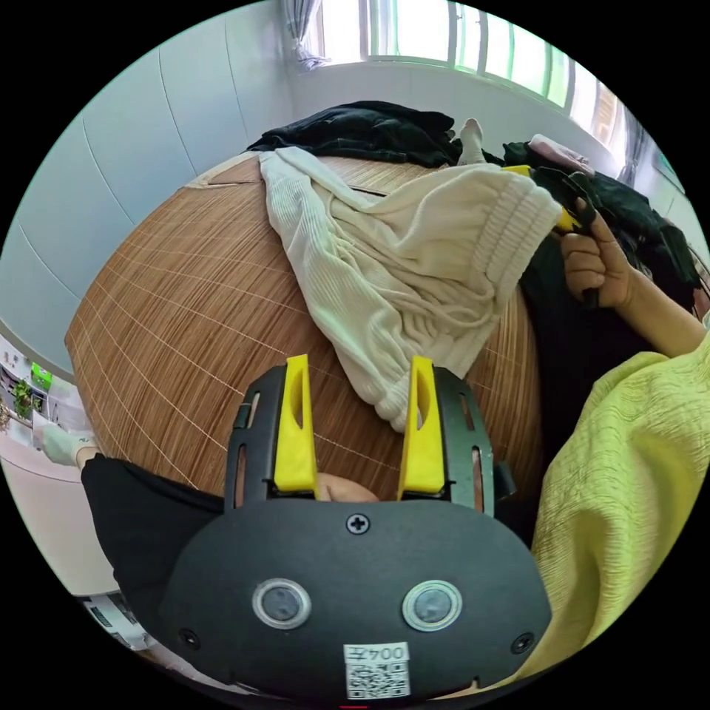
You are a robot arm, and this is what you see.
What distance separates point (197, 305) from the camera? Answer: 331 millimetres
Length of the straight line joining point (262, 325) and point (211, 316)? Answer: 113 millimetres
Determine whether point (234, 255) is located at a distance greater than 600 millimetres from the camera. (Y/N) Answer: N
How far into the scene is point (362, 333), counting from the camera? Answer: 283 millimetres
